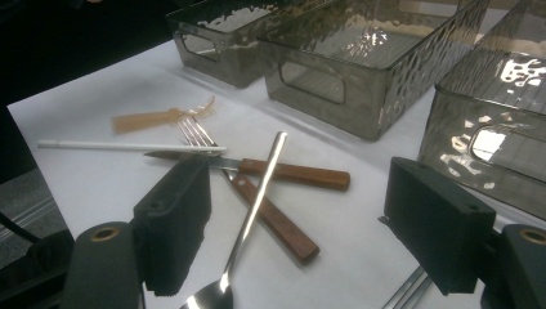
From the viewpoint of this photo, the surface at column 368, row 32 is 44.8 cm away.
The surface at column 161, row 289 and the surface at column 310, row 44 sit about 35.6 cm from each other.
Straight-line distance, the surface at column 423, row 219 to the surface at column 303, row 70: 22.2 cm.
